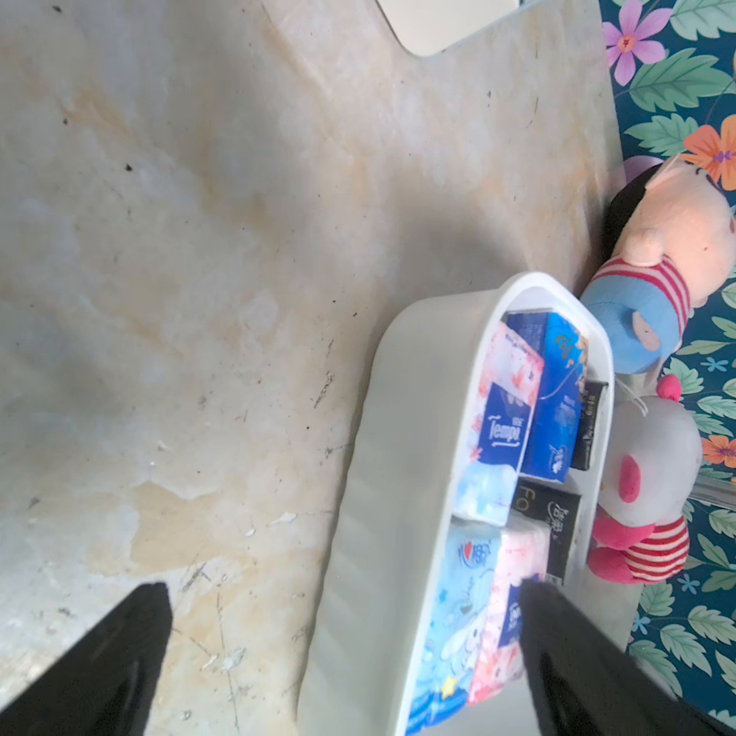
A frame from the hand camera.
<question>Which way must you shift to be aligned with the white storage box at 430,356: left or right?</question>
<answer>Right.</answer>
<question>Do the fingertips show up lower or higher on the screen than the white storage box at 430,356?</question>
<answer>Lower.</answer>
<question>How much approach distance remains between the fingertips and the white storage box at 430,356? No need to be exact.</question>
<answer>9 cm.</answer>
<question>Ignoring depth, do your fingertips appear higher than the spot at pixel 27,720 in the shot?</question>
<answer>Yes.</answer>
